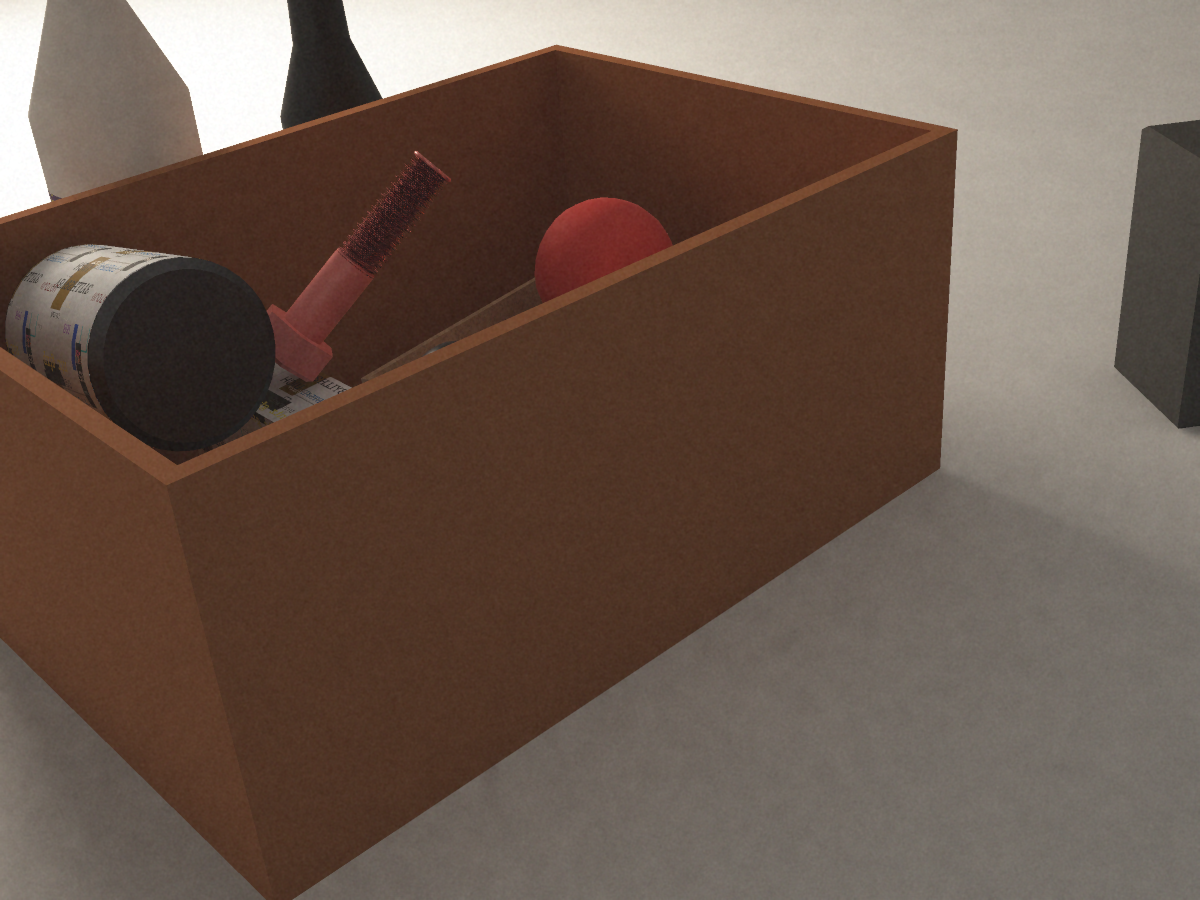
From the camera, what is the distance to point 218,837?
513 mm

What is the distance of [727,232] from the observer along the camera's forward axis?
54.3 cm

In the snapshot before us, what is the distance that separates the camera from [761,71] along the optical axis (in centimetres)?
132.2

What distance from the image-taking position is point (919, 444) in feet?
2.264

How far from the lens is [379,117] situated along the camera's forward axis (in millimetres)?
723

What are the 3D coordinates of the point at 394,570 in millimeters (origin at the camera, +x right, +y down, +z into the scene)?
(-68, 40, 482)

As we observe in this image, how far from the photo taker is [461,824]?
0.525 m

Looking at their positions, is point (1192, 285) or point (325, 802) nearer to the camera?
point (325, 802)

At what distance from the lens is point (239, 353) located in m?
0.563

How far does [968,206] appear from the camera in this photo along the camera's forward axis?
100.3cm

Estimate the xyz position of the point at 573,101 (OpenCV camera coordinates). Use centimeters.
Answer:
(-1.4, -19.0, 79.2)

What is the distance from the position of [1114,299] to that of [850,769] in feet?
1.441

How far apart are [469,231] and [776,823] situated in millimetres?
393

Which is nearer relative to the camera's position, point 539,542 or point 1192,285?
point 539,542

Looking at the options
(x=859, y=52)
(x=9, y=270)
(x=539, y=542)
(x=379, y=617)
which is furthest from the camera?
(x=859, y=52)

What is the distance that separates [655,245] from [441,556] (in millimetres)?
240

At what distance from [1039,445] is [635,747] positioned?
0.290m
